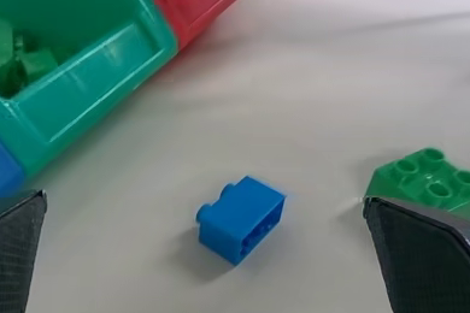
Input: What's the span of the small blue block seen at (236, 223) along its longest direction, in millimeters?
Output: ~35mm
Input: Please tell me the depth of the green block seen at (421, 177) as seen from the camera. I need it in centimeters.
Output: ~19.5cm
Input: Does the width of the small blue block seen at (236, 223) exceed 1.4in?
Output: No
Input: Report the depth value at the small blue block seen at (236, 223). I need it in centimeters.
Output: ~18.0cm
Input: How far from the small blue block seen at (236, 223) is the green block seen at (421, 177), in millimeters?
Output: ~82mm
